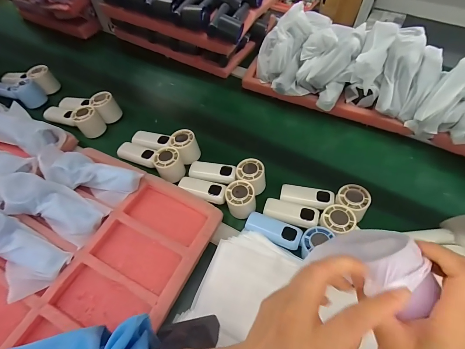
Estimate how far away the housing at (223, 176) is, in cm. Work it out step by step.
Edge pixels: (191, 164), (265, 185)
True span ≈ 15.7 cm
Apparent span = √((265 − 191)² + (185 − 164)²) = 77 px
Focal length ≈ 250 px
Distance = focal length × true span ÷ apparent span = 250 × 15.7 ÷ 77 = 51.0 cm
